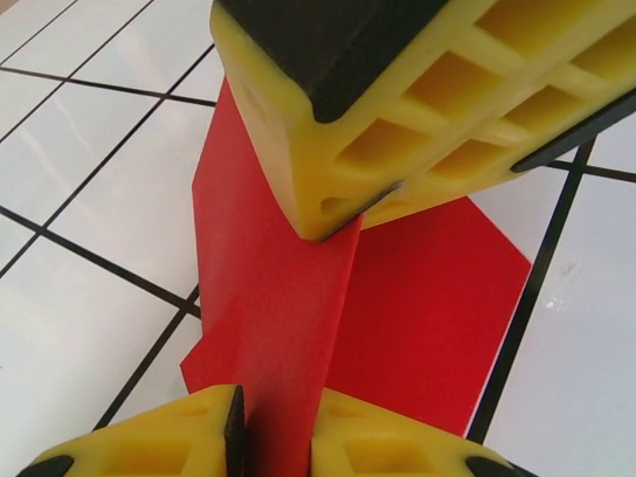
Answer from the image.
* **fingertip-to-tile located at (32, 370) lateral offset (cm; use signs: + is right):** -8.9
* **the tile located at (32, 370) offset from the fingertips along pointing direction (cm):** 6.4
